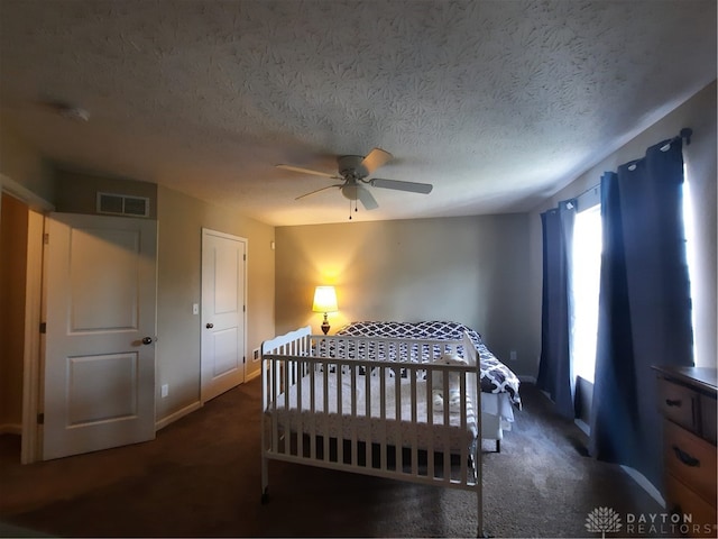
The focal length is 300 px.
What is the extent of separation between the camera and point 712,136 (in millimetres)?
1509

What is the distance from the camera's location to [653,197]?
1.78 meters

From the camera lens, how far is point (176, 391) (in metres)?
3.03

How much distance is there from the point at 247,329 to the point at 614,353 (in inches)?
158

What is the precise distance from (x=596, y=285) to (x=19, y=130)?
14.6 ft

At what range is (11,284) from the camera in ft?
8.99

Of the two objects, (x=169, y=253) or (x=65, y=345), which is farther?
(x=169, y=253)

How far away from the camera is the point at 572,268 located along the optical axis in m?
2.88

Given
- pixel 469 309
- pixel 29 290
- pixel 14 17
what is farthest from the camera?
pixel 469 309

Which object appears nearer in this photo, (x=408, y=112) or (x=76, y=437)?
(x=408, y=112)

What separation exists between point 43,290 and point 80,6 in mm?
2265

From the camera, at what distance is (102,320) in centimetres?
249

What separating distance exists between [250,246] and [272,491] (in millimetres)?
3174

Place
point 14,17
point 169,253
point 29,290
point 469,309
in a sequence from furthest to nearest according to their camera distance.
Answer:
1. point 469,309
2. point 169,253
3. point 29,290
4. point 14,17

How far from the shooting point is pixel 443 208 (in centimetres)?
392

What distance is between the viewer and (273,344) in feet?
6.95

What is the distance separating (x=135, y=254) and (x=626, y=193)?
383 cm

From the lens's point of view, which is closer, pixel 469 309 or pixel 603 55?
pixel 603 55

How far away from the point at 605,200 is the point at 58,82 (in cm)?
333

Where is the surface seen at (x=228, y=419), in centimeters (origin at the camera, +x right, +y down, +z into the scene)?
(-132, 151, 300)

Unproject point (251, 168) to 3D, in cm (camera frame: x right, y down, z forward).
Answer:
(-90, -84, 250)

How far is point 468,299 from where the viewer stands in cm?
431

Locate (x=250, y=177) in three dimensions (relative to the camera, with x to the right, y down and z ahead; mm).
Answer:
(-987, -833, 2713)
